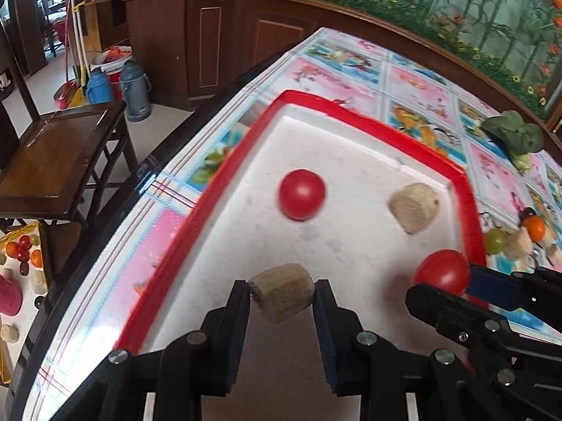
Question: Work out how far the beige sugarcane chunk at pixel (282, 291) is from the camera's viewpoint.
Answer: I'd estimate 10.7 centimeters.

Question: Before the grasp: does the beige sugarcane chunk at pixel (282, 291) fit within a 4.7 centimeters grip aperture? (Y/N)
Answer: Y

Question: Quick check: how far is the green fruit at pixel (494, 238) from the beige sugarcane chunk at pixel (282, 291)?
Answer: Looks like 21.6 centimeters.

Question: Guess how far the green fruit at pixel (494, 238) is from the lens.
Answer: That's 18.7 centimeters.

